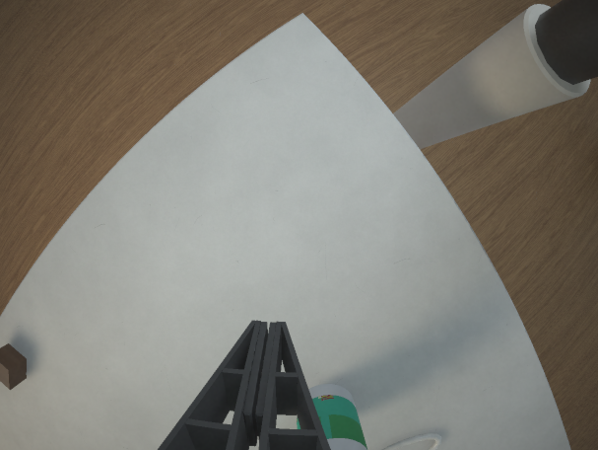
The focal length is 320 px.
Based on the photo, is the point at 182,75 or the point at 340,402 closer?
the point at 340,402

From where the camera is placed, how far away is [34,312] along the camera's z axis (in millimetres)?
212

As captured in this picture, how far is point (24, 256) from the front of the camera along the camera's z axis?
1.048 m

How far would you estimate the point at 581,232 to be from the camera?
1.072 metres

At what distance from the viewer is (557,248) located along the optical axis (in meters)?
1.076

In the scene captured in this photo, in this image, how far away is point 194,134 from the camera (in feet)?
0.659

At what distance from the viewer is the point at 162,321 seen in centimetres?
21.3

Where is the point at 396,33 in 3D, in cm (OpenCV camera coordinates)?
(36.0, -70.8, 98.9)

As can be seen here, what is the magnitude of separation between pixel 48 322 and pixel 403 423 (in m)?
0.323

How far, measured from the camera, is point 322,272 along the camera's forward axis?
0.211m

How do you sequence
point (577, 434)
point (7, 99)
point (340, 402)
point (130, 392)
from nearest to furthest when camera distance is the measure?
point (340, 402) < point (130, 392) < point (7, 99) < point (577, 434)

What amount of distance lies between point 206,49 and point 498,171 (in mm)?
1174

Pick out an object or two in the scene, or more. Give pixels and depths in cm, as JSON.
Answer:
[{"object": "block", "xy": [9, 366], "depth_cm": 19.1}, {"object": "bottle", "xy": [339, 422], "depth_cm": 17.2}]

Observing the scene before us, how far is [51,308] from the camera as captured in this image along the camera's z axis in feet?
0.693

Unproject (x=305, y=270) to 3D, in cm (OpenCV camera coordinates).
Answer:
(0.5, 3.1, 21.0)

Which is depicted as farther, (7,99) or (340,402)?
(7,99)

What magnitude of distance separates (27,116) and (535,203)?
2.219m

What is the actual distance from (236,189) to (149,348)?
0.141 meters
